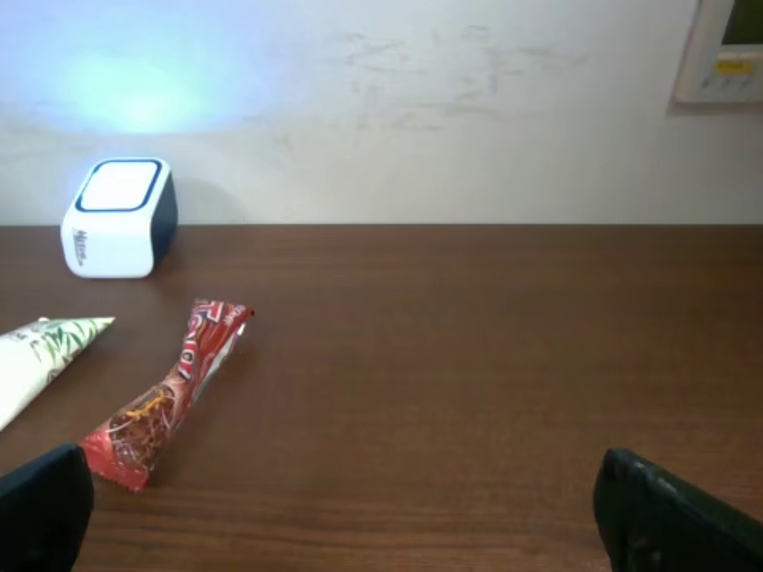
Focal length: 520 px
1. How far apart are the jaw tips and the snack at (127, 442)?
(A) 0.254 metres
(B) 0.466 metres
A
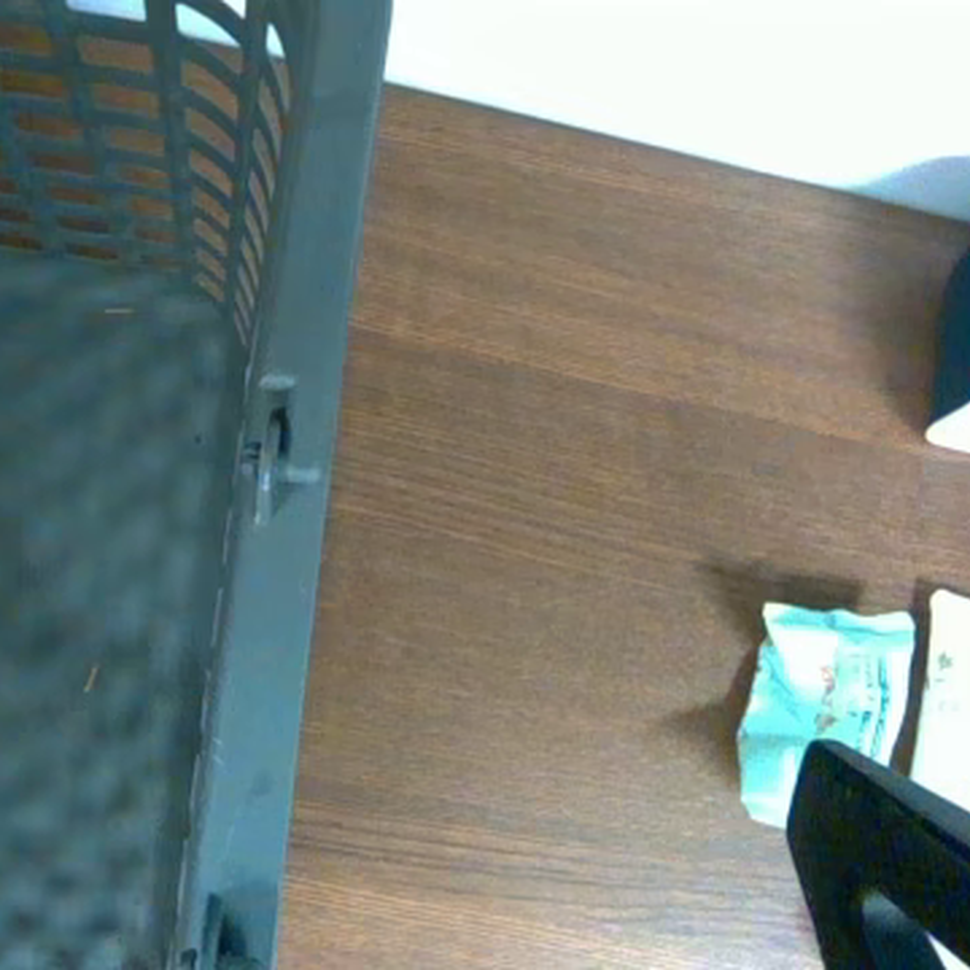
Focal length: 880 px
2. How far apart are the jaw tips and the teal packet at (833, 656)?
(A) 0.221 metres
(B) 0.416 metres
B
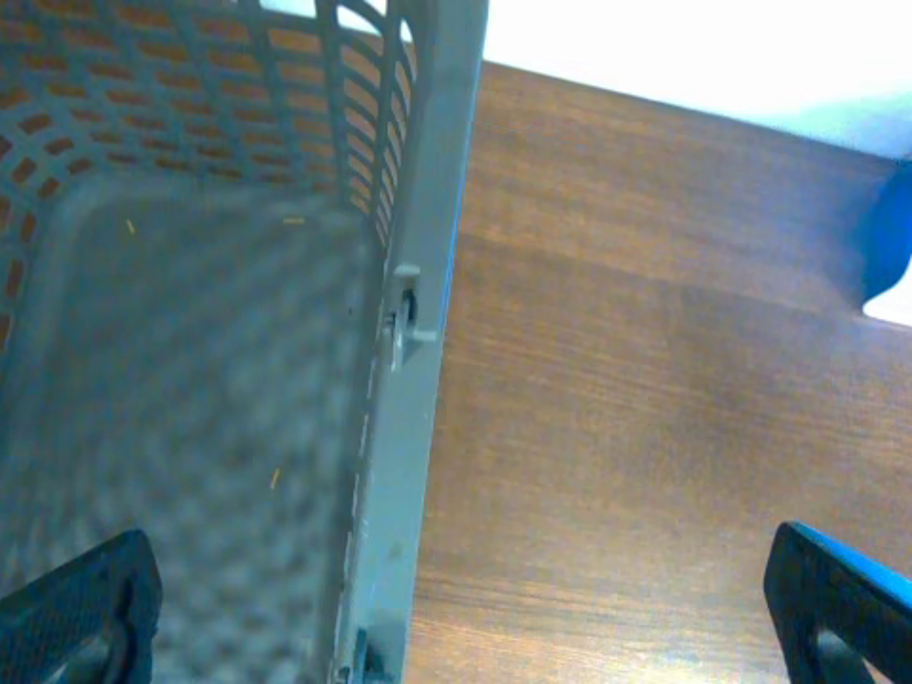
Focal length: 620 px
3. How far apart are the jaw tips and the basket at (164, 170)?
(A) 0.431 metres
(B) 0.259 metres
A
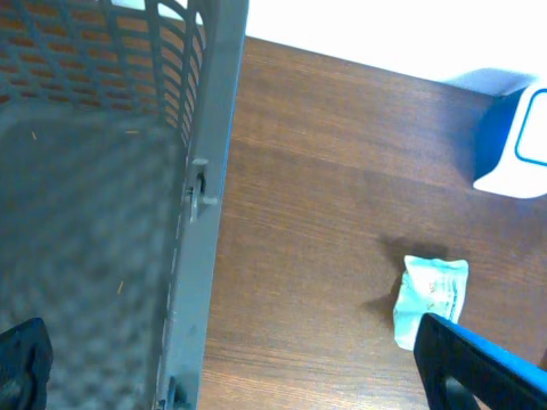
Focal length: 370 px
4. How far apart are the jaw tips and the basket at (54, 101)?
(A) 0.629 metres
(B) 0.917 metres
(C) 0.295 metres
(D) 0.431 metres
D
